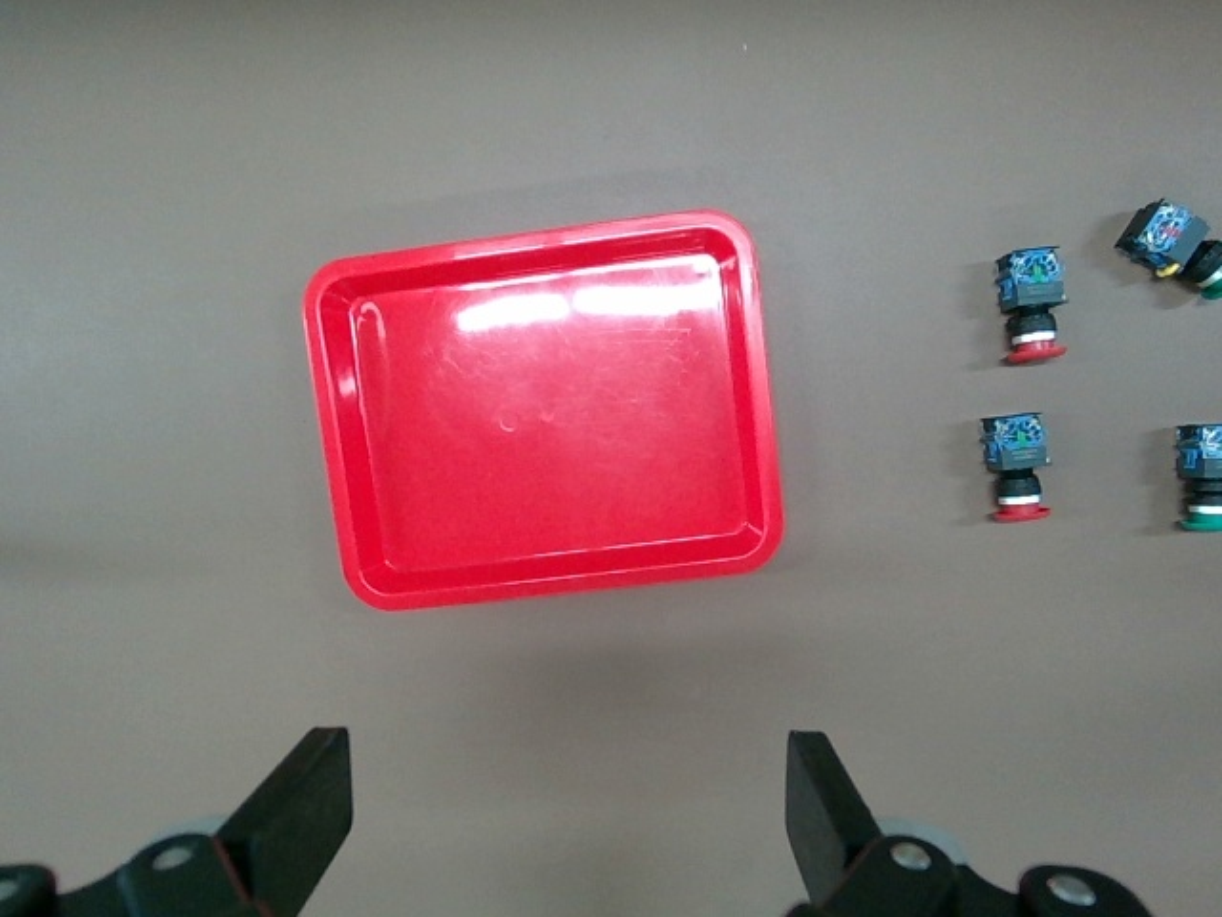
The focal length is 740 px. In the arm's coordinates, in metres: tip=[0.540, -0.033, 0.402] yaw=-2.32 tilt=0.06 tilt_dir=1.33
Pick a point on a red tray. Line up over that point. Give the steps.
Red tray: pixel (545, 402)
Spot straight below the gripper: (632, 484)
Error right in the image ≈ -0.066 m
Error up in the image ≈ 0.065 m
Image right, in the arm's axes = (cos(yaw), sin(yaw)) = (cos(-2.32), sin(-2.32)) = (-0.681, -0.732)
Image up, in the arm's axes = (-sin(yaw), cos(yaw)) = (0.732, -0.681)
Move = error right * image right + error up * image up = -0.066 * (-0.681, -0.732) + 0.065 * (0.732, -0.681) = (0.093, 0.004) m
Target = tip + move = (0.540, -0.033) + (0.093, 0.004) = (0.633, -0.029) m
Distance to move = sqrt(0.093^2 + 0.004^2) = 0.093 m
Lined up already (within 0.02 m)? 0.093 >= 0.02, so no
